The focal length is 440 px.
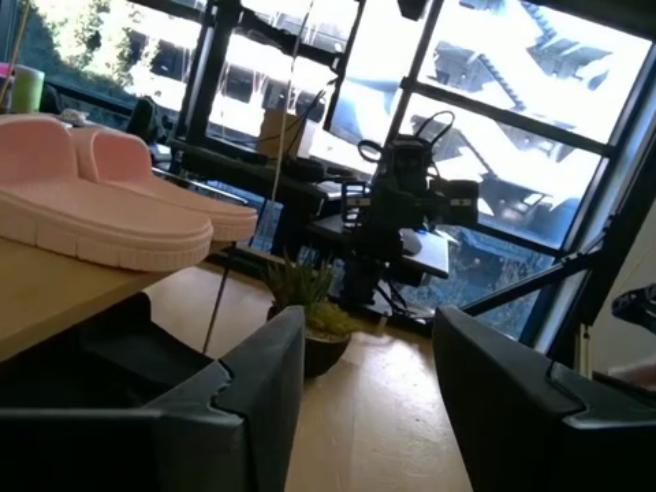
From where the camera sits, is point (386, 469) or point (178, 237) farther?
point (386, 469)

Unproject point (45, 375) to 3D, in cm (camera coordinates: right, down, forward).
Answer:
(-23.6, 10.8, 36.6)

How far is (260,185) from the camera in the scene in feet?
3.665

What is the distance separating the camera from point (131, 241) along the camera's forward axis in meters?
0.264

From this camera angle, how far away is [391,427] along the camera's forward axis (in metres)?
0.463

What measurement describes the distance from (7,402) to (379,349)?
17.89 inches

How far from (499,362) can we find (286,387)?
1.47 inches

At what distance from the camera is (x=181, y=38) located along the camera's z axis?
10.197 feet

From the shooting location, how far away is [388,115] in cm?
310.9

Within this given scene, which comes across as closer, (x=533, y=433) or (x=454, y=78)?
(x=533, y=433)

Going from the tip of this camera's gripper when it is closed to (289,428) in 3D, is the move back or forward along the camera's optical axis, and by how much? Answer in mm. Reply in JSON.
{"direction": "back", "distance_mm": 24}

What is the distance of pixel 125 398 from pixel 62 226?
0.179 metres

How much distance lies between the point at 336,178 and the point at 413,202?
25.80 inches

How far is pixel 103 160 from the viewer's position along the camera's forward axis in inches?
14.19

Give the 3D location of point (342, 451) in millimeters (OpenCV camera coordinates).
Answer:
(13, 186, 398)

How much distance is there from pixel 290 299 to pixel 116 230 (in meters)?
0.279

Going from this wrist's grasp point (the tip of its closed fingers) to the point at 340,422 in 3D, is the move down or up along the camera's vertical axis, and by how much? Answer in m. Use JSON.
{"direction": "down", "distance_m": 0.158}

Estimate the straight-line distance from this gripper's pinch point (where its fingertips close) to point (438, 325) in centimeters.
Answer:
1.7

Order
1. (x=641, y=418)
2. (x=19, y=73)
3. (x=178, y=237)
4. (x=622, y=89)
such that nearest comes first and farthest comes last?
(x=641, y=418) < (x=178, y=237) < (x=19, y=73) < (x=622, y=89)

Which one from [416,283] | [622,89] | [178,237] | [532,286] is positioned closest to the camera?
[178,237]

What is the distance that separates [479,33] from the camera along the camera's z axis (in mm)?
2979

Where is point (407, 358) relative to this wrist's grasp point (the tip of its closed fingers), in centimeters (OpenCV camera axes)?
(10.7, 14.6, 54.0)

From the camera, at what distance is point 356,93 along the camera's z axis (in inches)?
122.41

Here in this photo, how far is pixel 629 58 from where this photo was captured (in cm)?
289.3

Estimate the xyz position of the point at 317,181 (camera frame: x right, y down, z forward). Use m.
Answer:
(-0.027, -0.170, 1.164)

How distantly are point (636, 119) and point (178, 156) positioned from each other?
3038mm

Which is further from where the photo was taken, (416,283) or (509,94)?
(509,94)
